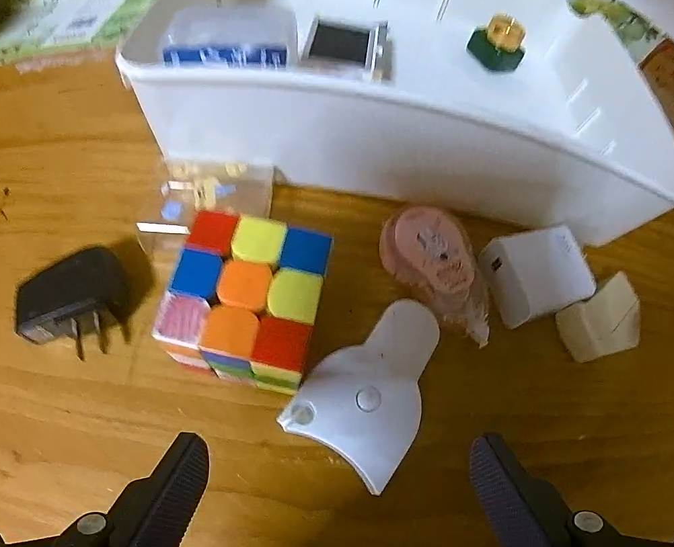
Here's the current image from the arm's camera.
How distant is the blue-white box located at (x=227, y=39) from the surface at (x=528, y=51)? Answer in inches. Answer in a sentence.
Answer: The distance is about 12.7 in.
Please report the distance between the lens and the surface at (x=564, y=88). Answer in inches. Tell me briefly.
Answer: Maybe 12.3 in.
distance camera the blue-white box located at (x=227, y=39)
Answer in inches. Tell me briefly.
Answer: 5.9 in, roughly.
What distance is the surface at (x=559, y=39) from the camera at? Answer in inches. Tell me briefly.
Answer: About 12.3 in from the camera.
